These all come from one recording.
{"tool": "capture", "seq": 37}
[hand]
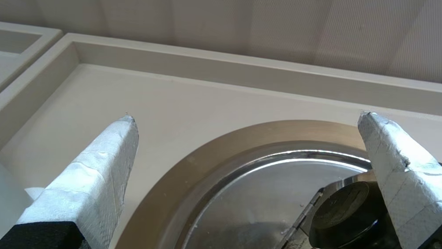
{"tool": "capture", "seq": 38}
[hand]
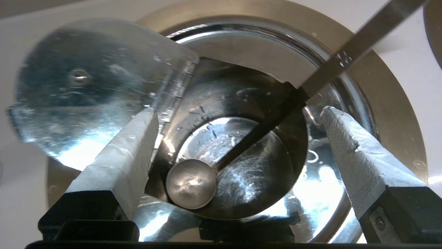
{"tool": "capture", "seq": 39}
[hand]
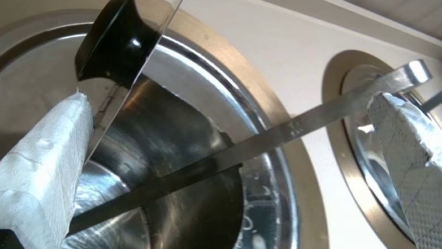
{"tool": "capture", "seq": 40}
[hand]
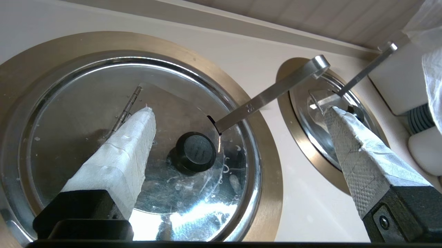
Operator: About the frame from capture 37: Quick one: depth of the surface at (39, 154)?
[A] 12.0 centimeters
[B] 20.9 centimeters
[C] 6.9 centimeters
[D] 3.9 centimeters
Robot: B
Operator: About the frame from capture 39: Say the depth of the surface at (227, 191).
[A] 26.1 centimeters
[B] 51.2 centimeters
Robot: A
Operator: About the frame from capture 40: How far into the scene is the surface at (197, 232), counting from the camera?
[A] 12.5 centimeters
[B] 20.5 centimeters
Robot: B
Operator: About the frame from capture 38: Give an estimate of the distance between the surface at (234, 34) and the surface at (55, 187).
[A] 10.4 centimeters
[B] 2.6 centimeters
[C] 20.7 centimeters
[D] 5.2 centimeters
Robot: C
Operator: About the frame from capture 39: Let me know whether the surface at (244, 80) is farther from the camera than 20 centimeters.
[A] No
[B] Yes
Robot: B
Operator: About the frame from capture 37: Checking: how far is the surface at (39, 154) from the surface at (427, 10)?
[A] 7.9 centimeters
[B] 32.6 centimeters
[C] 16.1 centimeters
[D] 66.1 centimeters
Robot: B
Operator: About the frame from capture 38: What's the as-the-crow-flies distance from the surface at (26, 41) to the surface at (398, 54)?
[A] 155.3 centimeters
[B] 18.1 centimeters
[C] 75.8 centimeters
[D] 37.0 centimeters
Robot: D
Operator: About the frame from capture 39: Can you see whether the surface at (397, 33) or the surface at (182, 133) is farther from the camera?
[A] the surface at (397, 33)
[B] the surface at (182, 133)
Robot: A
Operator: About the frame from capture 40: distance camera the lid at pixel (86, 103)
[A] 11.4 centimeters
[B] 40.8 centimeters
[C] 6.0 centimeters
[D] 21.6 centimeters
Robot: D
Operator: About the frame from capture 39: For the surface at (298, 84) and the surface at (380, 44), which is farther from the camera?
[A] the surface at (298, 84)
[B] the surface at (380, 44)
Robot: B
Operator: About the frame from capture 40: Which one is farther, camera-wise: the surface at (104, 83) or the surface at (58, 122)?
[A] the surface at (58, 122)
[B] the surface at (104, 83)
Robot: B
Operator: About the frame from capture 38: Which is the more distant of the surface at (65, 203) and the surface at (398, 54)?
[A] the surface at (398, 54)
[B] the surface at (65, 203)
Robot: A
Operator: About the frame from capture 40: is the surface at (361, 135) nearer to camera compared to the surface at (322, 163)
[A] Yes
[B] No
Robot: A
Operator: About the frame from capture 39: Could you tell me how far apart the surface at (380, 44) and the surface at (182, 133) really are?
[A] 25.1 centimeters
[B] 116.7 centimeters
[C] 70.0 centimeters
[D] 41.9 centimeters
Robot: D
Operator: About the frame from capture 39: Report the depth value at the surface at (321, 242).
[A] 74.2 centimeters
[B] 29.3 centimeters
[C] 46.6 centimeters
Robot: B
